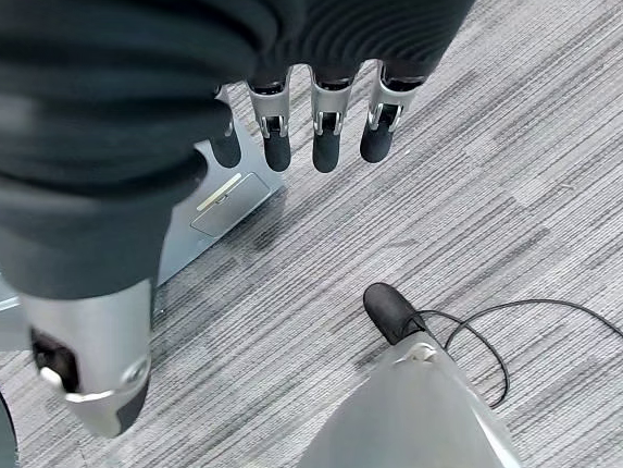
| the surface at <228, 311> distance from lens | 627 millimeters |
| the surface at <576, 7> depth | 641 millimeters |
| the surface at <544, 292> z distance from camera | 560 millimeters |
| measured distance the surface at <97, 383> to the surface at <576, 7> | 885 millimeters |
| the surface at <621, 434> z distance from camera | 513 millimeters |
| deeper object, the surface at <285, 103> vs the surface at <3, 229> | the surface at <285, 103> |
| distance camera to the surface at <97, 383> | 67 millimeters |
